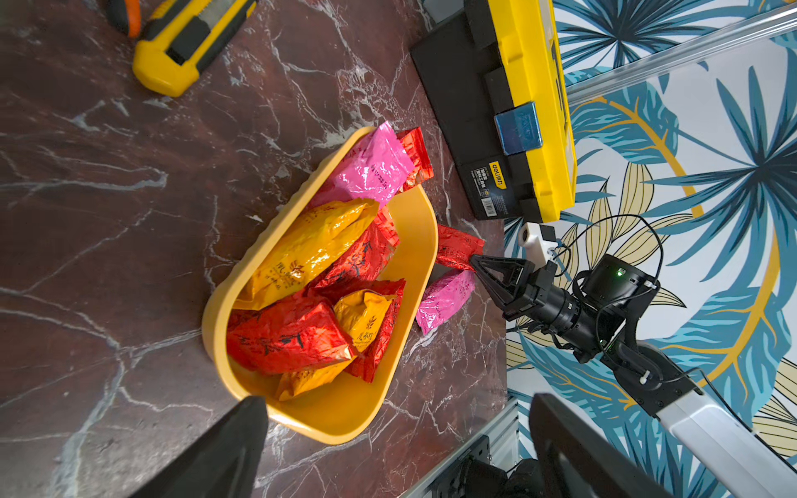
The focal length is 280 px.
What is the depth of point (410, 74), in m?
0.436
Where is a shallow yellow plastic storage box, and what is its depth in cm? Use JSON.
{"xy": [330, 413], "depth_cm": 23.5}
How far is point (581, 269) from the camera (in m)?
0.675
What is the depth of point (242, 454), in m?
0.082
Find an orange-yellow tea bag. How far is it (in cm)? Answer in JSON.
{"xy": [325, 229], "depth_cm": 19.4}
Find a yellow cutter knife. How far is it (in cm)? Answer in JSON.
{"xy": [187, 33], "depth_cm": 19.0}
